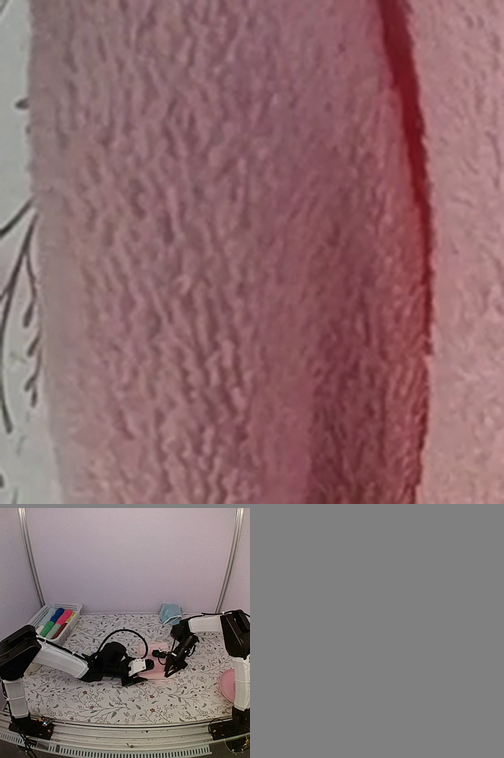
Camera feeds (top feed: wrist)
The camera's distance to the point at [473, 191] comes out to 0.089 meters.
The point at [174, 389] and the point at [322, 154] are 0.028 meters apart.
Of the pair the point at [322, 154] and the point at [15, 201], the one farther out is the point at [15, 201].
